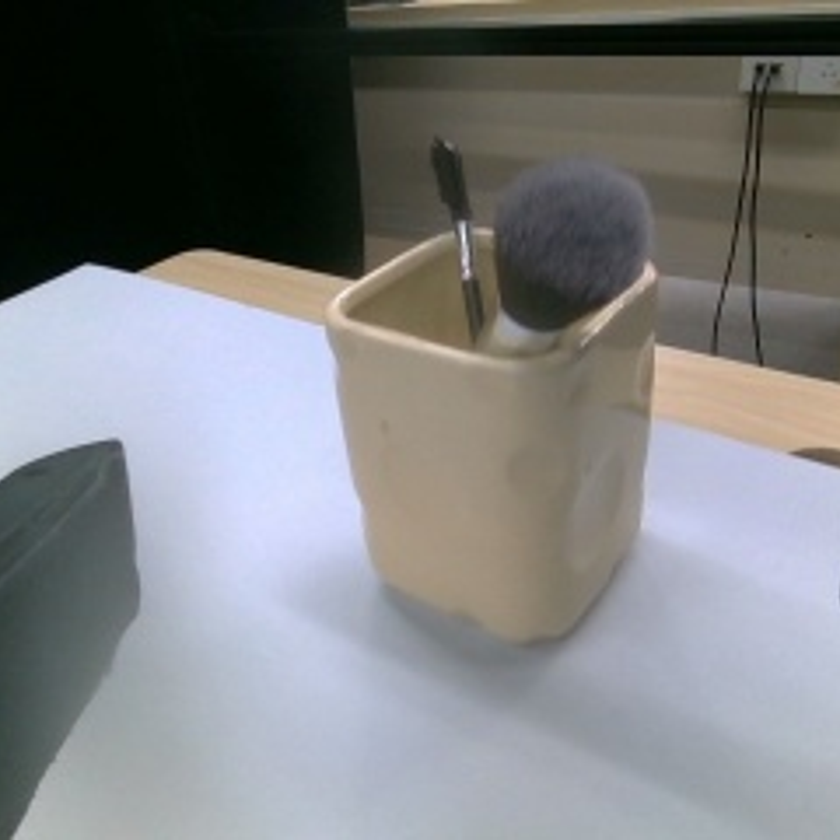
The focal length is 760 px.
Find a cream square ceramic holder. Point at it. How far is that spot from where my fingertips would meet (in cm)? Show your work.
Where the fingertips would meet: pixel (478, 462), depth ≈ 11.2 cm
Cream square ceramic holder: pixel (502, 460), depth ≈ 20.0 cm
Forward = object depth − fingertip depth = 20.0 − 11.2 = 8.8 cm
Right of the fingertips ≈ 1.3 cm
Down from the fingertips ≈ 0.5 cm
Distance = √(forward² + right² + down²) = √(8.8² + 1.3² + 0.5²) = 8.9 cm
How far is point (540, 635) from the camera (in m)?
0.239
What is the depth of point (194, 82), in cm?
122.5
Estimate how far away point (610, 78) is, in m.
1.326
